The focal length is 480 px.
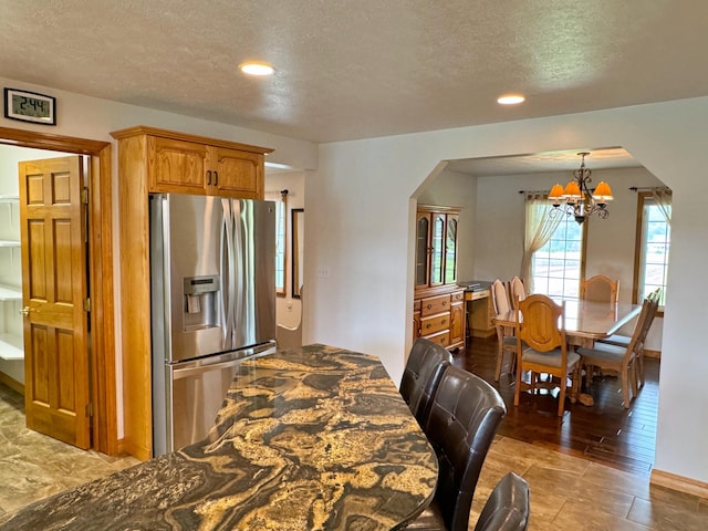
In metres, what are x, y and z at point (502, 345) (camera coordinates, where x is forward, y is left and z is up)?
(4.89, -1.51, -0.81)

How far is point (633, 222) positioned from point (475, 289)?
215cm

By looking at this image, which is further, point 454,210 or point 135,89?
point 454,210

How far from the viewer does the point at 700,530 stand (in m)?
2.53

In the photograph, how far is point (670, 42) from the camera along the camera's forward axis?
199cm

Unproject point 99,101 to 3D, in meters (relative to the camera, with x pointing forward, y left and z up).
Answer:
(3.02, 1.60, 1.03)

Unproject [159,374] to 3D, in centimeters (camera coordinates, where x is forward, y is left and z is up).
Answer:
(301, 121, -68)

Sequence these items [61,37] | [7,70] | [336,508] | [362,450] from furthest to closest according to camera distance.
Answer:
[7,70], [61,37], [362,450], [336,508]

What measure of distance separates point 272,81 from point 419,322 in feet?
11.6

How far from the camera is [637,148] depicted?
2.99 m

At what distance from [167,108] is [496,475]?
3.26 m

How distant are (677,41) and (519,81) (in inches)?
28.6

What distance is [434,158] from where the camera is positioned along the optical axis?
12.7 ft

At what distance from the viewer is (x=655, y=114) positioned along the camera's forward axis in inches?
115

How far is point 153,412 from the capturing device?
3.05m

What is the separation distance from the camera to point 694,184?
2828 millimetres

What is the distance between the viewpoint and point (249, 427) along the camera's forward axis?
60.1 inches

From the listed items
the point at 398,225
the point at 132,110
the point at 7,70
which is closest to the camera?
the point at 7,70

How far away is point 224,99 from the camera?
301 centimetres

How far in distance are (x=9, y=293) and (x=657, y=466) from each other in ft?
17.5

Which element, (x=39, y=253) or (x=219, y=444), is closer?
(x=219, y=444)

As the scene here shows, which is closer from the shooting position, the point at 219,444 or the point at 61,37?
the point at 219,444

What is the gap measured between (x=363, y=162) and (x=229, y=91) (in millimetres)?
1680
